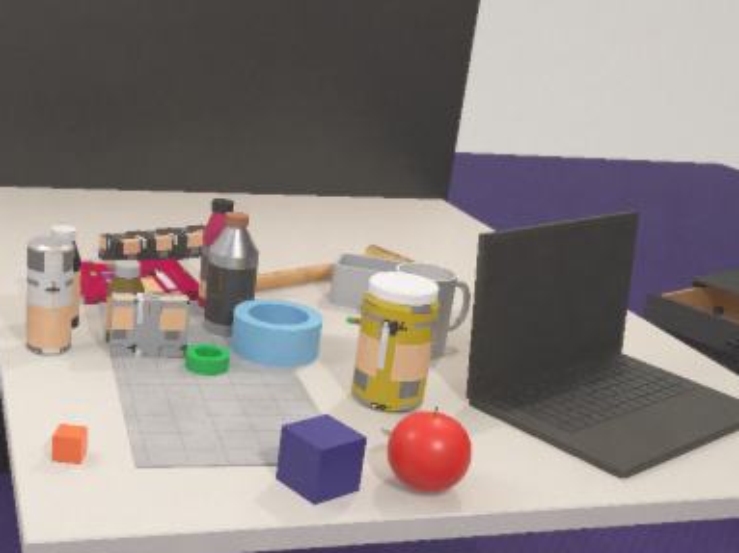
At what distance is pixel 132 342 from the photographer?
1.236 metres

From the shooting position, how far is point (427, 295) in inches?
45.76

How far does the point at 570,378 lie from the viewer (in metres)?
1.339

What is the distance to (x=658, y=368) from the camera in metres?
1.418

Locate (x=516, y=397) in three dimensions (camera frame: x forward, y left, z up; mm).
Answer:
(1255, -170, -142)

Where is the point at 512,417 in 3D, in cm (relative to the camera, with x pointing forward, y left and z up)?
(120.5, -15.9, -15.8)

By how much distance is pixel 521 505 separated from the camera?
1030mm

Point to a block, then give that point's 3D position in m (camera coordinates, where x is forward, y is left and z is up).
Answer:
(70, 444), at (0.974, 0.282, -0.158)

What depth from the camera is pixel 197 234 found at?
165.9cm

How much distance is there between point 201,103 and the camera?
2.036m

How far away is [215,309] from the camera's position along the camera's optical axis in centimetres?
134.2

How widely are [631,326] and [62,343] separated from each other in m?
0.843

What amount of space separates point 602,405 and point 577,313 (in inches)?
5.64

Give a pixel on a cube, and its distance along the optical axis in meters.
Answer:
[321,459], 0.959 meters

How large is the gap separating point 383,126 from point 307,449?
130.5 centimetres

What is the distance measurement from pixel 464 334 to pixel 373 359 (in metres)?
0.332
